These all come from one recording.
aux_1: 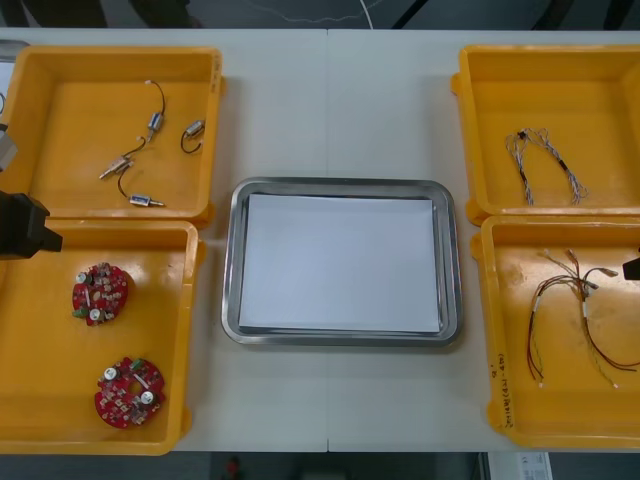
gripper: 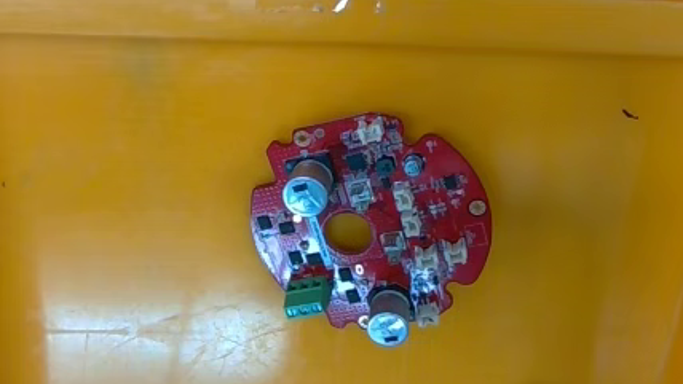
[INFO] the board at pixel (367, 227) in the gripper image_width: 9.1 centimeters.
